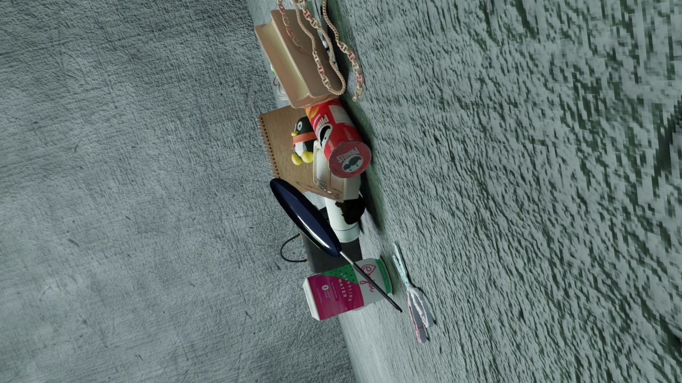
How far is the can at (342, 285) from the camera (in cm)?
98.0
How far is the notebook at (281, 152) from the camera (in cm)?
118.2
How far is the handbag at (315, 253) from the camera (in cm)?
124.2
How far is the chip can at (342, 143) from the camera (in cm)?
86.7
